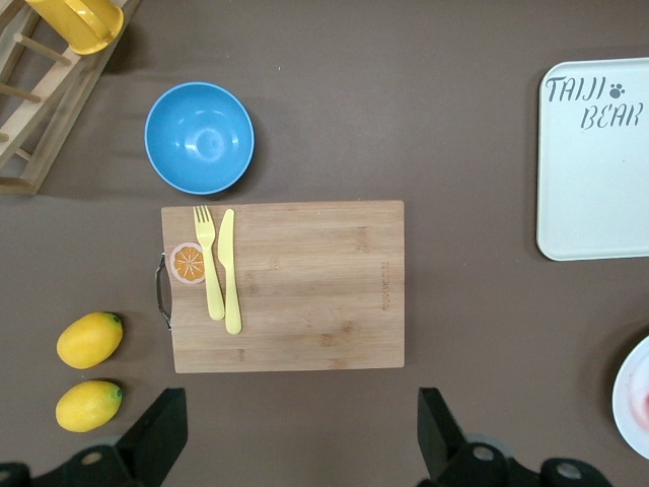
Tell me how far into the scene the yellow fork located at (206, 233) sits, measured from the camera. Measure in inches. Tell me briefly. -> The yellow fork located at (206, 233) lies at roughly 20.9in from the camera.
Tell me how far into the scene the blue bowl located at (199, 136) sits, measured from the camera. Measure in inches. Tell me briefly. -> The blue bowl located at (199, 136) lies at roughly 20.5in from the camera.
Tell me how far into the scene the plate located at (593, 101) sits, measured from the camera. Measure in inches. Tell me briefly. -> The plate located at (593, 101) lies at roughly 20.9in from the camera.
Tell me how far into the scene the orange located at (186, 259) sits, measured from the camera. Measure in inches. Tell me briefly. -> The orange located at (186, 259) lies at roughly 21.2in from the camera.
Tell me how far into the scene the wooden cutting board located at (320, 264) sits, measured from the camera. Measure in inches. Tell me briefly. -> The wooden cutting board located at (320, 264) lies at roughly 21.4in from the camera.
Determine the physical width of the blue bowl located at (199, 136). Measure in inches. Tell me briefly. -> The span of the blue bowl located at (199, 136) from edge to edge is 5.3in.
